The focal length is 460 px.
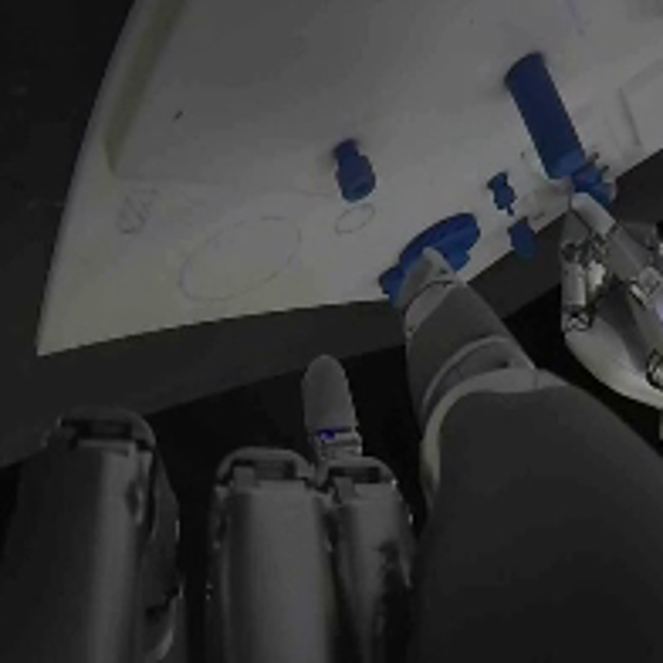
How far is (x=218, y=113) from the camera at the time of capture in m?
0.124

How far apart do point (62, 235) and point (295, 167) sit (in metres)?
0.086

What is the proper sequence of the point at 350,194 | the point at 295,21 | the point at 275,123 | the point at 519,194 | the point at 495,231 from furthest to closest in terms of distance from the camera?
the point at 495,231 > the point at 519,194 > the point at 350,194 > the point at 275,123 > the point at 295,21

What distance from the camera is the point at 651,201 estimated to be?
0.464 m

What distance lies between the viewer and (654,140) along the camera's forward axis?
285 millimetres

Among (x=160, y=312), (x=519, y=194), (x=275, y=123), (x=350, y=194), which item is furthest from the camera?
(x=519, y=194)

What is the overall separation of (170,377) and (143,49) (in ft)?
0.774

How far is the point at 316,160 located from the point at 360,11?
0.181 feet

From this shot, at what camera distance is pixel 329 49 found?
0.121 m

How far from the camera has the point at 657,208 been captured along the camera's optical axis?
19.93 inches

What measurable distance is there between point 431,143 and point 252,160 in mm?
77

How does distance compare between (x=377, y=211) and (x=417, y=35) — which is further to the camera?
(x=377, y=211)

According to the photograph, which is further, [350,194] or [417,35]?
[350,194]

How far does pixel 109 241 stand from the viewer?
170 millimetres

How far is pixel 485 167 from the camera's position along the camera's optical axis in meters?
0.254

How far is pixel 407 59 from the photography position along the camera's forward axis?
0.136 meters

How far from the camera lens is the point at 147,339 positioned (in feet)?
0.836

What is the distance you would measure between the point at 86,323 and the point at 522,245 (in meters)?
0.316

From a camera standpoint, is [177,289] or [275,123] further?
[177,289]

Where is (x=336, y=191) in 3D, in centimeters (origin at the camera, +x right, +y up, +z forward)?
(0.1, 4.6, 18.9)

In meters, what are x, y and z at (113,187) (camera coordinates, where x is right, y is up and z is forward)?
(-0.075, 0.041, 0.149)

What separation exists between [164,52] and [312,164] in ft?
0.236

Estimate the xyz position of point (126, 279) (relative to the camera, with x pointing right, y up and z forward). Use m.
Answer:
(-0.090, 0.021, 0.195)
